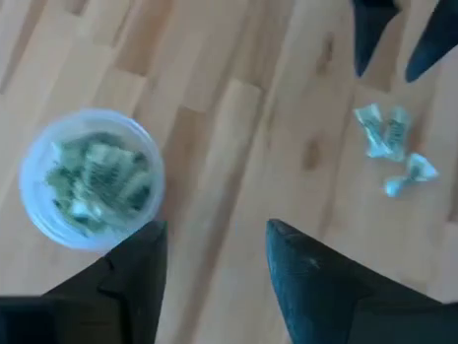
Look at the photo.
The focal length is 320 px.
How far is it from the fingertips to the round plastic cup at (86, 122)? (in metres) 0.179 m.
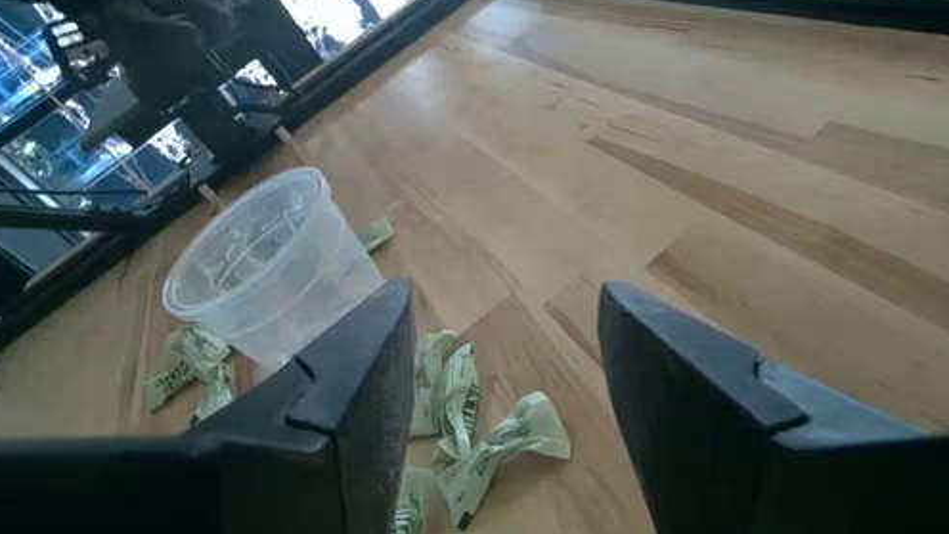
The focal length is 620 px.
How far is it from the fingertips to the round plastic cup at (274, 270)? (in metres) 0.198 m.
